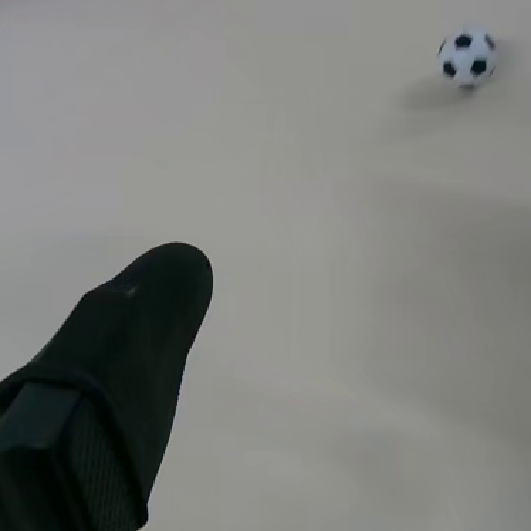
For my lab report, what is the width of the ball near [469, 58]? I'd put it at 2.5 centimetres.
